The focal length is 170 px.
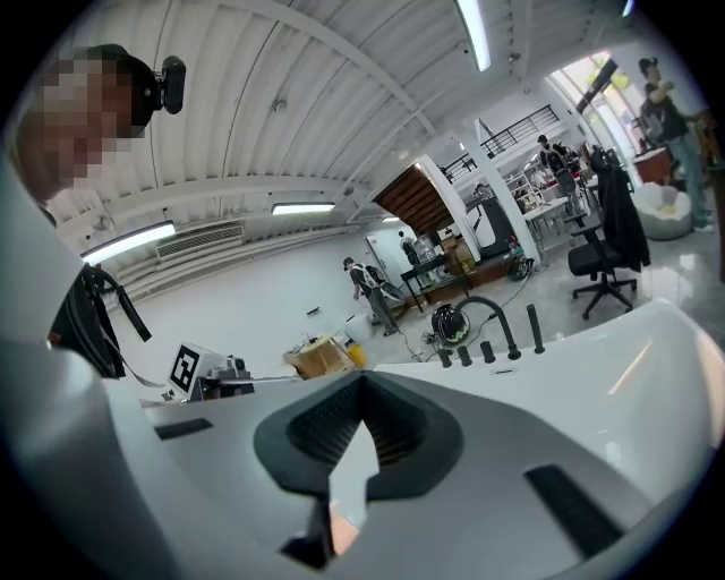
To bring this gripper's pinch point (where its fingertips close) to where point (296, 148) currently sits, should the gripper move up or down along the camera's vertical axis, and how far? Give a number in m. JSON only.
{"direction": "up", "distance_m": 1.657}

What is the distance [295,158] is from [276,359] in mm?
3026

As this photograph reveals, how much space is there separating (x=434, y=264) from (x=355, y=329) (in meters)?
1.969

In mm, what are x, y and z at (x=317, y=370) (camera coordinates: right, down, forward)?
(-601, 1168, 2141)

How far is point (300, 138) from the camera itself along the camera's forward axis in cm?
149.2

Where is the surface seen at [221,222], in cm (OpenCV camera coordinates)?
(-179.5, -80.9, 173.7)

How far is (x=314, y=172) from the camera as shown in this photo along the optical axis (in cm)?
218.0

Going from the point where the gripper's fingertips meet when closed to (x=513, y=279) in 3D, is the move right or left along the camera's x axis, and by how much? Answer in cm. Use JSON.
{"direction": "right", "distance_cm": 231.2}

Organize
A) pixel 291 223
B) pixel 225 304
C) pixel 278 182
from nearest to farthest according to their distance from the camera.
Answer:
1. pixel 278 182
2. pixel 225 304
3. pixel 291 223

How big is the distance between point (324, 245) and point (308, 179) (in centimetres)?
196.9

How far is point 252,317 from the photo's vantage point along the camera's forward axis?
2565mm

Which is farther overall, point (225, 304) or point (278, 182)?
point (225, 304)

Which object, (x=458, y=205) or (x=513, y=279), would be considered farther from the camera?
(x=458, y=205)

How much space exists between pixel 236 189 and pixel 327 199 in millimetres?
1864

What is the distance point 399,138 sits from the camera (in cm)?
220.1

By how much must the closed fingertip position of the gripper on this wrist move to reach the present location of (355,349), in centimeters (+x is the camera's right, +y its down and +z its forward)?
(-9.1, 90.0, 233.2)

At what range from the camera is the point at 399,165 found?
273.8 cm

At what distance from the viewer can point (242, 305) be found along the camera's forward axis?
2533 mm

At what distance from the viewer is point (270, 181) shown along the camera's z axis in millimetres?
1744

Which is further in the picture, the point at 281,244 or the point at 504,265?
the point at 281,244

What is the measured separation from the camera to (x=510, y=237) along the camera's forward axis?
2.340 meters

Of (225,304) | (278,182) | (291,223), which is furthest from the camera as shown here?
(291,223)

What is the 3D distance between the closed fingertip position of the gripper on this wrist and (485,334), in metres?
1.922

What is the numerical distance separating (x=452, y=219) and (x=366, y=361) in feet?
11.273

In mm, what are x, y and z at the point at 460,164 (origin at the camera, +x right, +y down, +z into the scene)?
(4424, -5422, 6028)

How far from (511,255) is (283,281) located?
159.40 inches

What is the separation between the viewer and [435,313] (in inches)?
69.40
